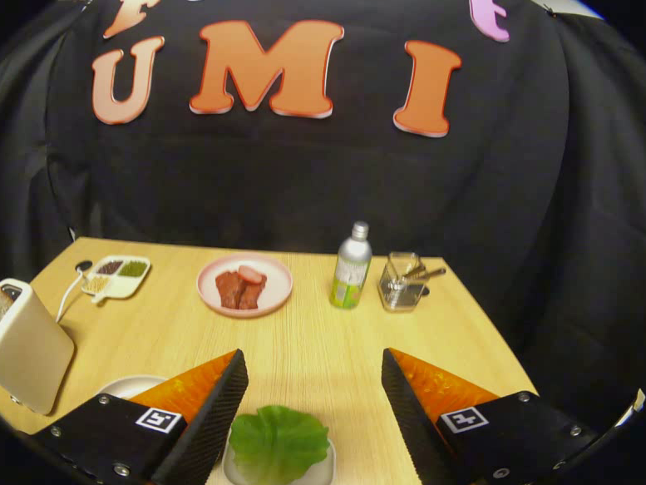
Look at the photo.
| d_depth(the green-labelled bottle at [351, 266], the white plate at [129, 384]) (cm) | 20.8 |
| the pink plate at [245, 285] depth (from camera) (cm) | 52.9 |
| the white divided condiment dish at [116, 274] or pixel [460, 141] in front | white divided condiment dish at [116, 274] |
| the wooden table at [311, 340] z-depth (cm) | 43.8 |
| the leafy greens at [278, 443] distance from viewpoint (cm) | 23.7 |
